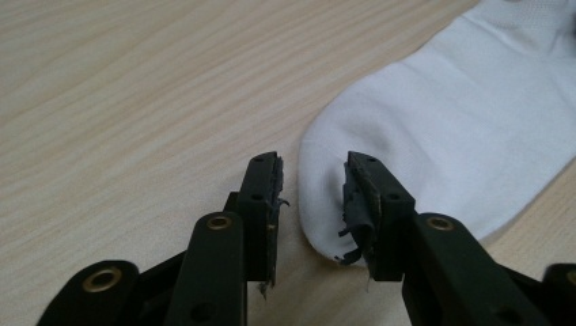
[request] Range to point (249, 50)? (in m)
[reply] 0.152 m.
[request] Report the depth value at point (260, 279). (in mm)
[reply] 77 mm.
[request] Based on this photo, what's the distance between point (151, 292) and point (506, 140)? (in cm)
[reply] 14.8 cm.
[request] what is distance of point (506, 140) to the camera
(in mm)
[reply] 130 mm.
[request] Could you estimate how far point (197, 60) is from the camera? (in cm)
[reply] 14.8 cm.
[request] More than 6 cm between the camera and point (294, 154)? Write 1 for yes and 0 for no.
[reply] 1
